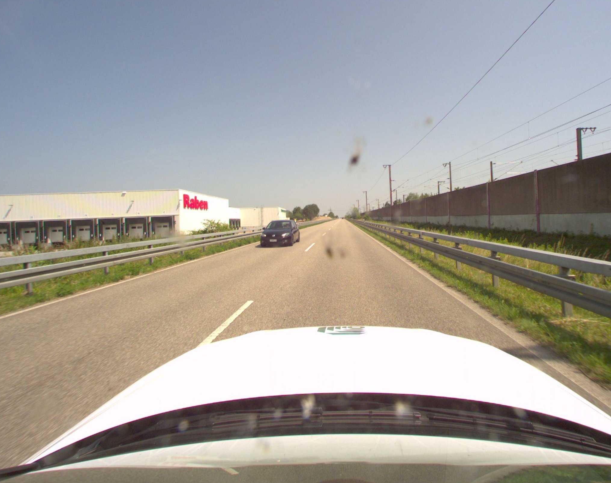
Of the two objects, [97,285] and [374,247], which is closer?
[97,285]

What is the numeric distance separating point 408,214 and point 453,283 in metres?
39.6

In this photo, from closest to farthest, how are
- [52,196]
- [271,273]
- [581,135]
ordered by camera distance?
[271,273], [581,135], [52,196]

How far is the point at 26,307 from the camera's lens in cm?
604

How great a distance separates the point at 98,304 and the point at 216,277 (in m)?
2.70

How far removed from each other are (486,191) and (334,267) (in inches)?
620

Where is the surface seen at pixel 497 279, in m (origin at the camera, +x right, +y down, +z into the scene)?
(4.18, 0.81, 5.97)

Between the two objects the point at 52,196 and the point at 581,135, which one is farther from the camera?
the point at 52,196

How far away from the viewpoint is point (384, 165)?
5731 cm

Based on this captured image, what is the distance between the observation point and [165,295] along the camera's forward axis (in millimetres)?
6455

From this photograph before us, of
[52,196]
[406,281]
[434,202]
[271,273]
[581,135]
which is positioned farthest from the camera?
[52,196]

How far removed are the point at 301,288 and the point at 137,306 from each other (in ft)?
9.90

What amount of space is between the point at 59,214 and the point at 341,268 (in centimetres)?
5700

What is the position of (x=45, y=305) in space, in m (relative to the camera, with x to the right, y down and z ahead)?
(-4.80, 1.14, 6.17)

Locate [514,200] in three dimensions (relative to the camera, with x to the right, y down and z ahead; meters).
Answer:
(12.21, -2.33, 15.50)

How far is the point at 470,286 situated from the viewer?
5.59m

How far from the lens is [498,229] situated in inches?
678

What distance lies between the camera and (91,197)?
162 ft

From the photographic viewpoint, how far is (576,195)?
11086 millimetres

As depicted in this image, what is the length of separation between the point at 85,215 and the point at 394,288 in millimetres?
56693

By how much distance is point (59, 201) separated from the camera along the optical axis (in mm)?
49895

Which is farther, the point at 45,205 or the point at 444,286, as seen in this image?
the point at 45,205

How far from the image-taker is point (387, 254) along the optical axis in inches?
455
